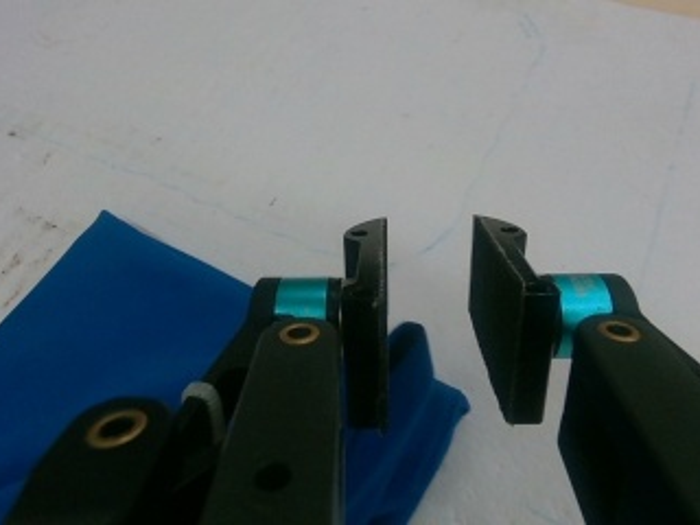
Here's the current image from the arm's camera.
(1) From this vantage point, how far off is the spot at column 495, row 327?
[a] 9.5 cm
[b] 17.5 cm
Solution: a
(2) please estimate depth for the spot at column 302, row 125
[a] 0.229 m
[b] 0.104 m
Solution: a
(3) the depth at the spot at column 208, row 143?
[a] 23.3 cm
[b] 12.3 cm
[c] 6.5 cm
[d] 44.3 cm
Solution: a
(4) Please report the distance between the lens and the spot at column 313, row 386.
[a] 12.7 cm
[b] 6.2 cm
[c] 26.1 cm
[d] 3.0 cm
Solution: b
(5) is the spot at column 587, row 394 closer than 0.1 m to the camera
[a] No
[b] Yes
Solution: b
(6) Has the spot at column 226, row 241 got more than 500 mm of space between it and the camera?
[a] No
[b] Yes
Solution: a
